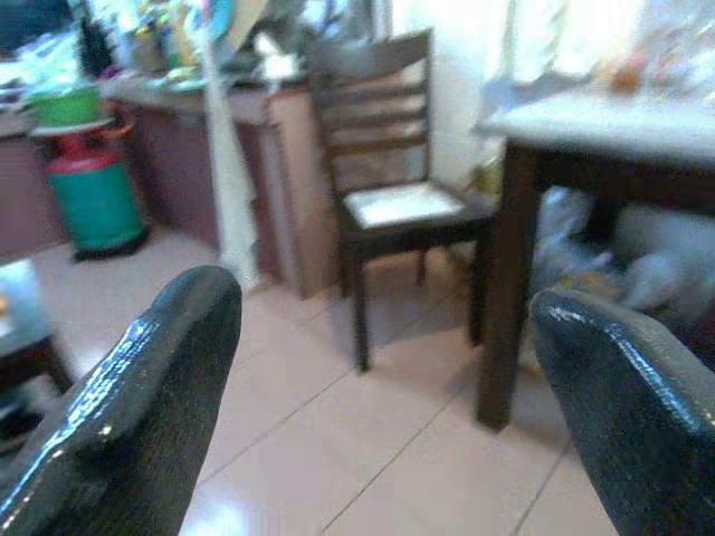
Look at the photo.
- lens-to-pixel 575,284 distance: 41 inches
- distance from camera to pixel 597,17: 43 inches
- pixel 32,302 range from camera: 36 inches
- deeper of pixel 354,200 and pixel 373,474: pixel 354,200
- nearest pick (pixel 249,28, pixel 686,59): pixel 686,59
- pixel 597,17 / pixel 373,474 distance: 47 inches
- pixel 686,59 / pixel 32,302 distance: 54 inches
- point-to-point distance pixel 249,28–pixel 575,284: 40 inches
